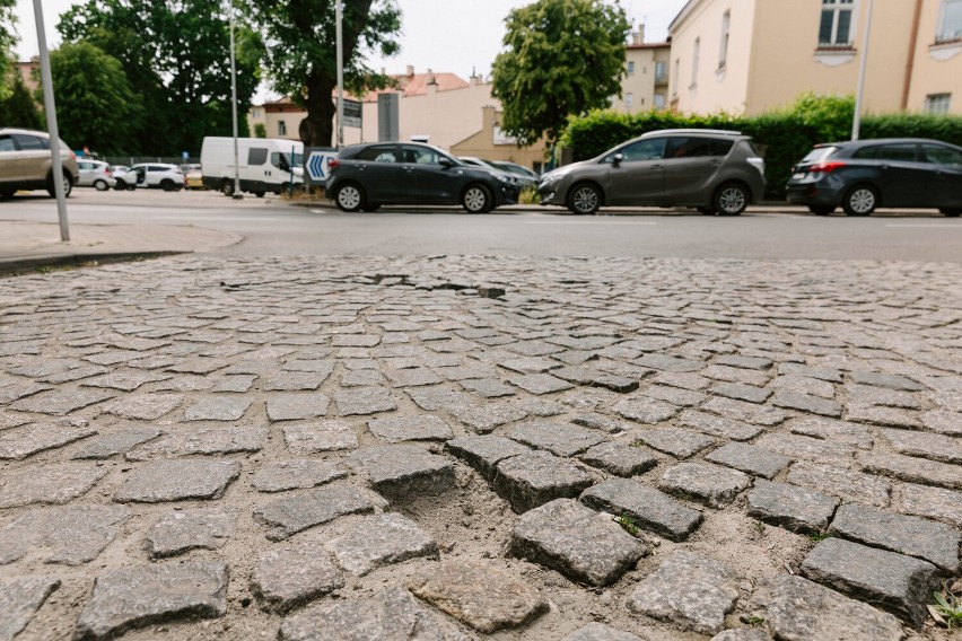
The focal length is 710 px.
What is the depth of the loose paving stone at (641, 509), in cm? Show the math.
Edges: (591, 486), (697, 527)
Real size ≈ 31.8 cm
Apparent size = sqrt((697 - 591)^2 + (527 - 486)^2) = 114 px
Distance from the camera = focal length * real size / apparent size = 710 * 31.8 / 114 = 198.1 cm
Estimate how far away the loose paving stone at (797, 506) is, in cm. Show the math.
Edges: (747, 497), (832, 516)
Real size ≈ 24.7 cm
Apparent size = sqrt((832 - 747)^2 + (516 - 497)^2) = 87 px
Distance from the camera = focal length * real size / apparent size = 710 * 24.7 / 87 = 201.6 cm
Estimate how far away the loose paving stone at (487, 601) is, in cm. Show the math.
Edges: (410, 586), (547, 609)
Real size ≈ 31.0 cm
Apparent size = sqrt((547 - 410)^2 + (609 - 586)^2) = 139 px
Distance from the camera = focal length * real size / apparent size = 710 * 31.0 / 139 = 158.3 cm
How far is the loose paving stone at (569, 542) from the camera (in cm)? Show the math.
Edges: (520, 517), (634, 565)
Real size ≈ 31.2 cm
Apparent size = sqrt((634 - 520)^2 + (565 - 517)^2) = 124 px
Distance from the camera = focal length * real size / apparent size = 710 * 31.2 / 124 = 178.6 cm
